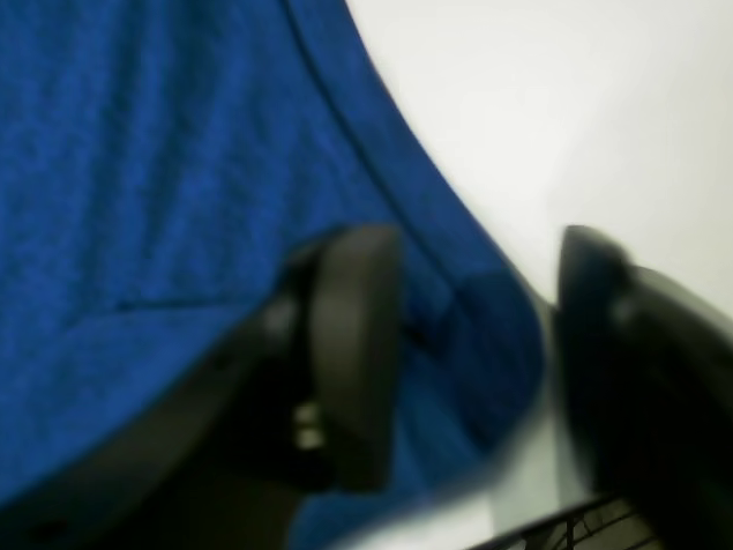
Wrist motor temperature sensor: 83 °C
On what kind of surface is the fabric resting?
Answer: The fabric is resting on a white surface.
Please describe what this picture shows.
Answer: The picture shows a piece of blue fabric with visible seams and folds lying on a white surface, with blurred dark gripper parts in the foreground.
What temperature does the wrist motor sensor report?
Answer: The wrist motor sensor reports a temperature of 83 °C.
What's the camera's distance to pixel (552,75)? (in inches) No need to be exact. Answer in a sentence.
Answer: Its depth is about 6 inches.
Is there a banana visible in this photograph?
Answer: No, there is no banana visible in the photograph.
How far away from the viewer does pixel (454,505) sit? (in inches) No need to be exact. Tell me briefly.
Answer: Depth: 6 inches.
